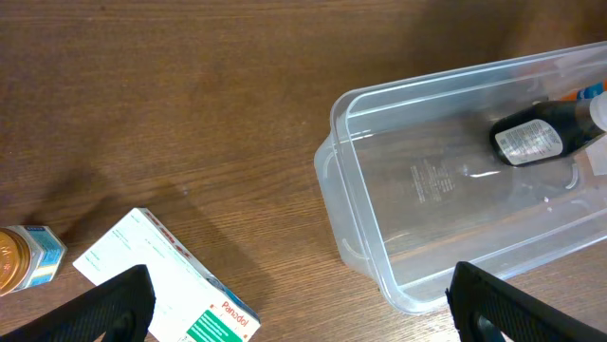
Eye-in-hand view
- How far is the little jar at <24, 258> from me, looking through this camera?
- Around 17.7 cm.
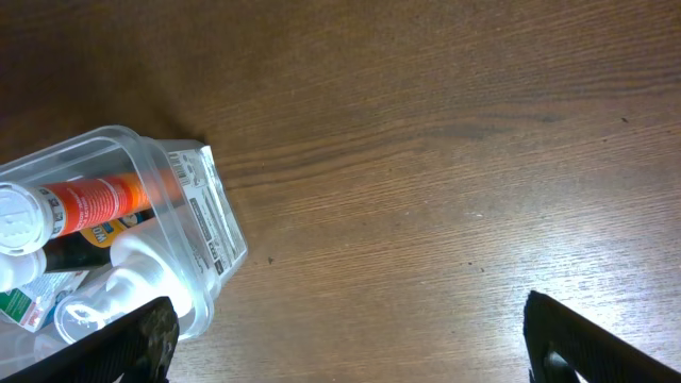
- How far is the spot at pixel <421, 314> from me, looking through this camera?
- Around 29.4 cm.
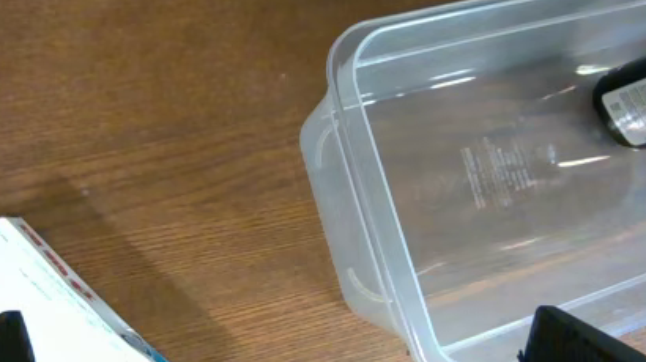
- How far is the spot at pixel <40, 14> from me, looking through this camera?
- Around 24.3 cm.
